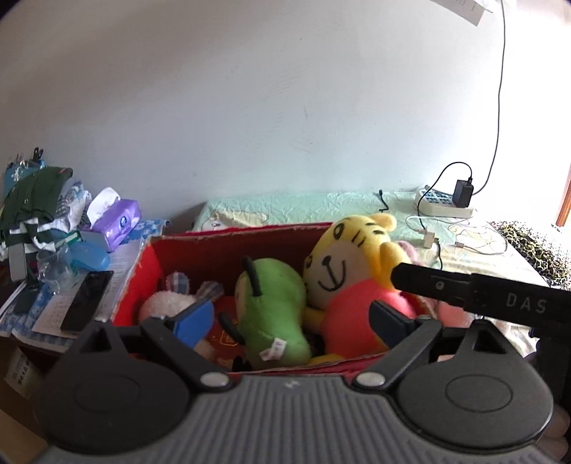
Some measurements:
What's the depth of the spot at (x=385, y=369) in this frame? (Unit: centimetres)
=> 6.3 centimetres
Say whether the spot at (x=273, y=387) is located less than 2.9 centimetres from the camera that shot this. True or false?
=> False
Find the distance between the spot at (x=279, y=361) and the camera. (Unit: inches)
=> 7.6 inches
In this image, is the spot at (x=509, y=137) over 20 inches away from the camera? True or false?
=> True
